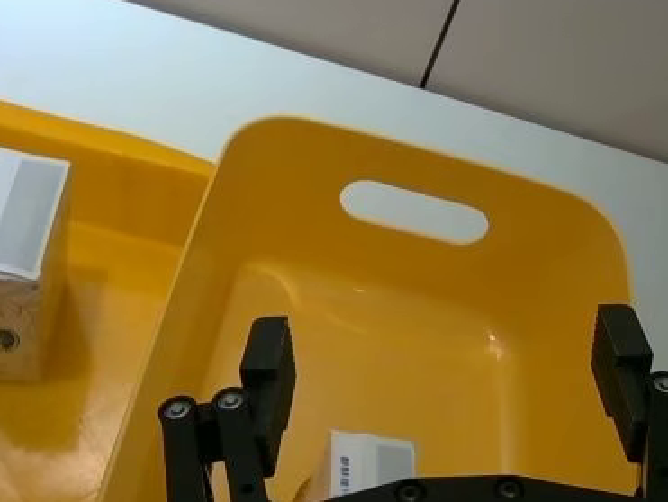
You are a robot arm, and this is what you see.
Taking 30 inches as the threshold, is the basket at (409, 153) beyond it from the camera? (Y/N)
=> N.
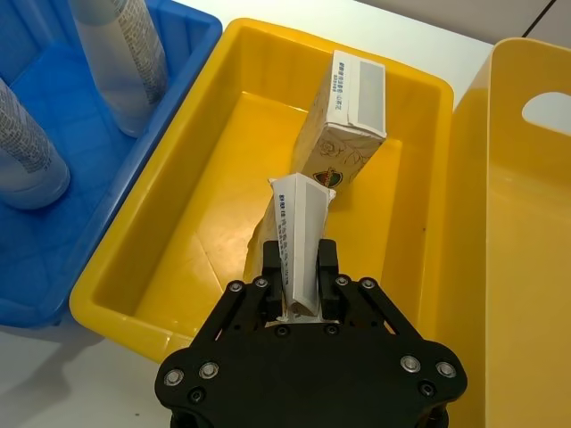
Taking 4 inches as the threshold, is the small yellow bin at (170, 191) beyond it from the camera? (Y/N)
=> Y.
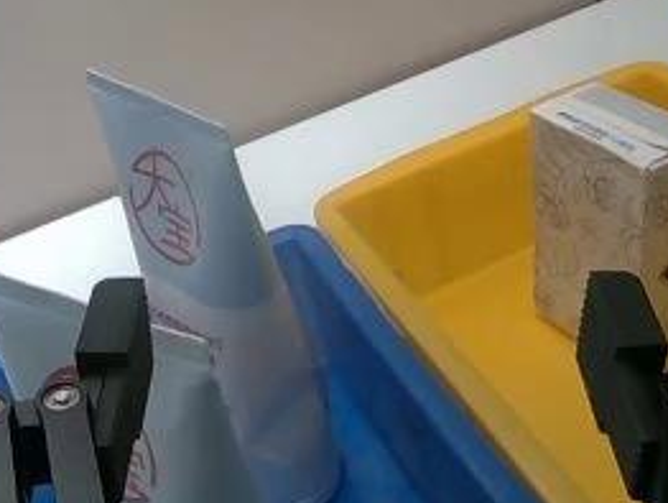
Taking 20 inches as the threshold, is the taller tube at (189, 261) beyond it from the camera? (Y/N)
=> N.
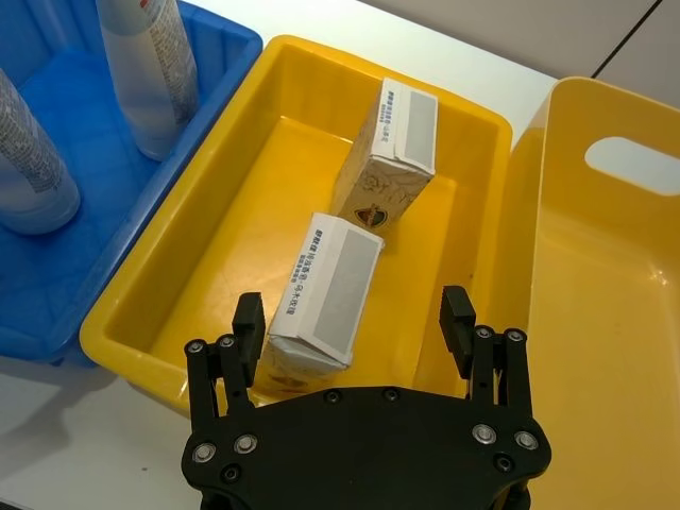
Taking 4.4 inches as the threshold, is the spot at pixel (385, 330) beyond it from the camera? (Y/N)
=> Y.
